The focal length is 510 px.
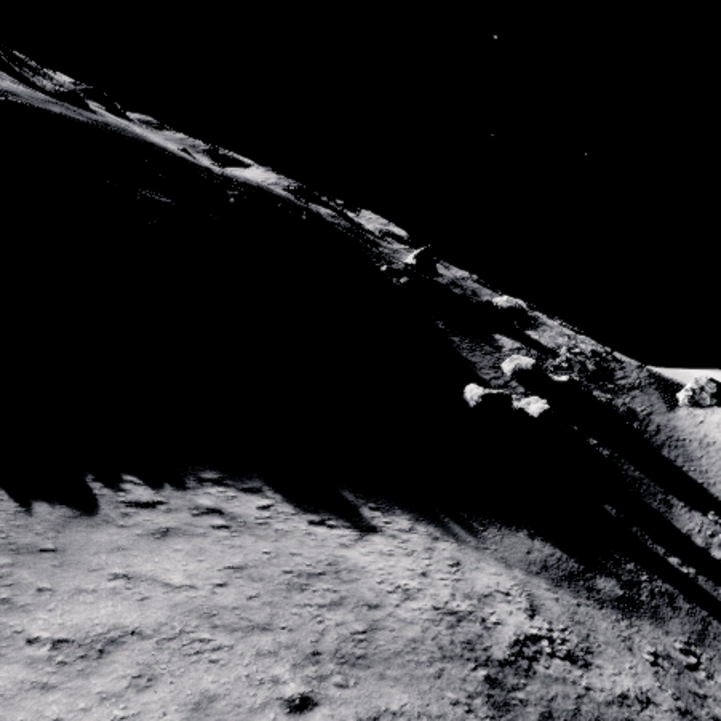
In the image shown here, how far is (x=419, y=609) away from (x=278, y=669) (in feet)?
18.8

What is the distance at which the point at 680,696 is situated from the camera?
18.2m

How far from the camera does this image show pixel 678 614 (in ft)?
80.9

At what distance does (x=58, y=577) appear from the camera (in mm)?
10610

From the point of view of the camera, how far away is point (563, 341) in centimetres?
4928

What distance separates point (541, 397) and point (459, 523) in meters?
19.8

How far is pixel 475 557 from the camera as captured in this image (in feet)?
67.7

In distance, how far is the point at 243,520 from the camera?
609 inches

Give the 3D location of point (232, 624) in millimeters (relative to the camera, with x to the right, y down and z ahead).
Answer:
(-2956, 6118, 11365)

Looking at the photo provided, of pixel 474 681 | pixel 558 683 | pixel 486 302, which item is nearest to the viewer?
pixel 474 681

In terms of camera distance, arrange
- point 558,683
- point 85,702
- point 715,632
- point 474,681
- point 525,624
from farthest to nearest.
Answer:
point 715,632 → point 525,624 → point 558,683 → point 474,681 → point 85,702

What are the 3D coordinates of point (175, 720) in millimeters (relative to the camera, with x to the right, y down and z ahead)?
(-3339, 6491, 8726)

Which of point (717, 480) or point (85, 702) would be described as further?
point (717, 480)

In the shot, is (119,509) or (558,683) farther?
(558,683)

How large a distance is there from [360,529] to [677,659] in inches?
600

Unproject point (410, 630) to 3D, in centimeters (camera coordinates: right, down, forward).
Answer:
(139, 766, 1395)

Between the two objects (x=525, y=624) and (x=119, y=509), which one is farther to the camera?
(x=525, y=624)

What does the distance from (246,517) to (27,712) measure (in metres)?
8.04

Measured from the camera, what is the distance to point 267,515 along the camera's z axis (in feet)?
53.5

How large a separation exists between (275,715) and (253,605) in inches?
116

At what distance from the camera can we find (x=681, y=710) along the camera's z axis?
17.2 metres

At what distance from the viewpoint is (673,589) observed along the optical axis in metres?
26.4

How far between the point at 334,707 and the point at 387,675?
6.47 feet
